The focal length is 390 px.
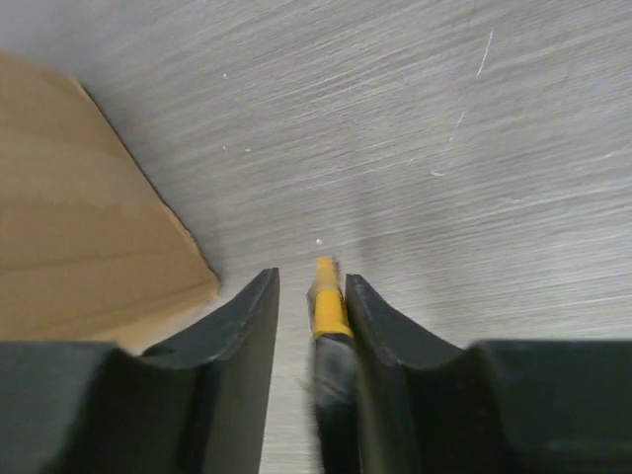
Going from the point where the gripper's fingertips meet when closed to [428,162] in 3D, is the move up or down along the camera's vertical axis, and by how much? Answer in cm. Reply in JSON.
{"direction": "up", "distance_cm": 6.8}

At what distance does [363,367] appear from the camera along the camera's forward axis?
0.302ft

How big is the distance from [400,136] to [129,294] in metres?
0.200

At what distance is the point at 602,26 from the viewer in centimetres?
22.6

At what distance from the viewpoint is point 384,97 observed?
26.8cm

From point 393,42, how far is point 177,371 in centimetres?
27.4

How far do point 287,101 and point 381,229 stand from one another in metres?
0.120

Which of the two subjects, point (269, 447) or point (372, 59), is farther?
point (269, 447)

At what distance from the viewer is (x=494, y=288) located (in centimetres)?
25.0

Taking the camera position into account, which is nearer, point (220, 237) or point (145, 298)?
point (145, 298)

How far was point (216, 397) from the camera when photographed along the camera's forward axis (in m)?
0.063

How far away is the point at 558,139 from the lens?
0.235m

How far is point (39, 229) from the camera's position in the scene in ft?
0.670

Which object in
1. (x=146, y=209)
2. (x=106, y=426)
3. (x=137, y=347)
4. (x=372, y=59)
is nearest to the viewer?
(x=106, y=426)

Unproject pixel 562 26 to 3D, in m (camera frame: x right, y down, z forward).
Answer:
(0.149, -0.128, 0.233)

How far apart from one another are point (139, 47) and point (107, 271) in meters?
0.217

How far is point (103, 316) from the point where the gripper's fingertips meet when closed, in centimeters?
12.3

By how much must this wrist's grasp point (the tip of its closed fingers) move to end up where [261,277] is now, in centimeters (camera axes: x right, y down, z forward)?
(-1.7, -0.3, -1.4)

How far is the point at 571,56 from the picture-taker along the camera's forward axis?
23.2cm

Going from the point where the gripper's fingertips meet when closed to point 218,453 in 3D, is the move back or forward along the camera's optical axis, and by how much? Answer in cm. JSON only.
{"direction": "back", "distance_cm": 7.8}

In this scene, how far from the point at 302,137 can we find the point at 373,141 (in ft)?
0.176

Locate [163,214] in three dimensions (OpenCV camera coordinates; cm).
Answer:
(-12.5, -1.8, 31.4)

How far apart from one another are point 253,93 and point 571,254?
0.248m

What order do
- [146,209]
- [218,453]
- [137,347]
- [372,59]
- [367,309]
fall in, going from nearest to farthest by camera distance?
1. [218,453]
2. [367,309]
3. [137,347]
4. [372,59]
5. [146,209]

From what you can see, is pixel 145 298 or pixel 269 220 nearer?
pixel 145 298

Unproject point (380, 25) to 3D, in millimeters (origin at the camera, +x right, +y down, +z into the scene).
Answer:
(44, -147, 267)

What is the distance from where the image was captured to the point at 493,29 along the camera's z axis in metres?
0.245
